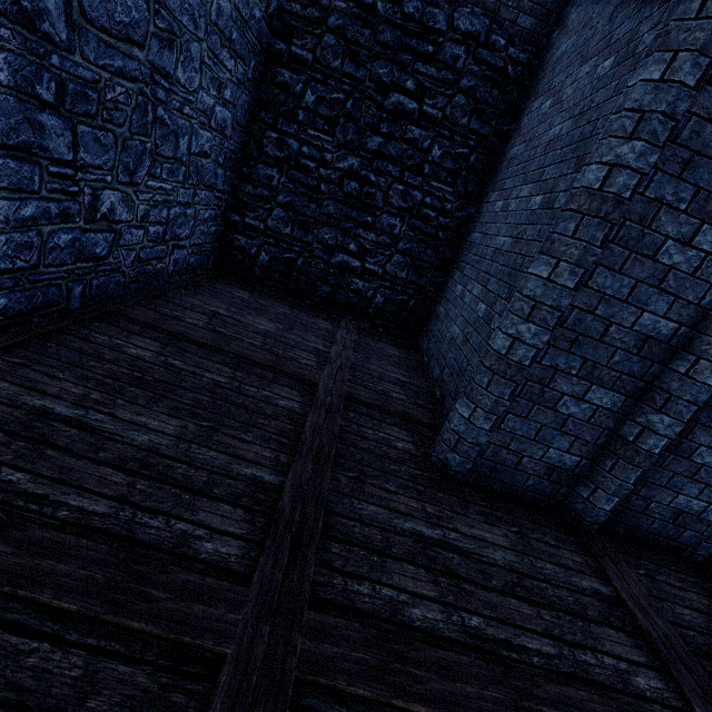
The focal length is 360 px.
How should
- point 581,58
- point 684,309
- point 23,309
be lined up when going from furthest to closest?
1. point 581,58
2. point 23,309
3. point 684,309

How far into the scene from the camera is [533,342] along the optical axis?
3.20m

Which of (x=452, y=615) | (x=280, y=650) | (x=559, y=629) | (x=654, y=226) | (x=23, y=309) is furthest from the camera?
(x=23, y=309)

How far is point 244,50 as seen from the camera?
18.5 ft

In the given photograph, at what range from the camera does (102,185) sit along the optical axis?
12.5 ft

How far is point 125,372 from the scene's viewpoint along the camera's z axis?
11.0 feet

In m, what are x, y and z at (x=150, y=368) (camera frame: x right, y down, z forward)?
(-2.04, 0.13, 3.55)

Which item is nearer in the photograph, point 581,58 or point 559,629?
point 559,629

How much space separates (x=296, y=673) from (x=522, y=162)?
6.65 meters

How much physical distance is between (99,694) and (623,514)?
15.1ft

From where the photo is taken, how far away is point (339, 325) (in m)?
6.94

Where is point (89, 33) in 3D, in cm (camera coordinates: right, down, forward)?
(-230, -278, 308)

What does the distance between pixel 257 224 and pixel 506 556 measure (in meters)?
6.87

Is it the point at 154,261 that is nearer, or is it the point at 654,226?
the point at 654,226

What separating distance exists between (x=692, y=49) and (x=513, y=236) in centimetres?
252

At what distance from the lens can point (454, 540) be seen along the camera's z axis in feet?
9.67

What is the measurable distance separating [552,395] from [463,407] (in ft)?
2.70

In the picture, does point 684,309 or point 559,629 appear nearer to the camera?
point 559,629

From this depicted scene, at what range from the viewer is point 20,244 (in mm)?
3145

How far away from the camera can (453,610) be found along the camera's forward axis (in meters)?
2.37

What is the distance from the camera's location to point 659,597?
10.6 feet

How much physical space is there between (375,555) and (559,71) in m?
7.09

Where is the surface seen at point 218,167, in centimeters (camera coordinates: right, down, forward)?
(-238, -327, 618)
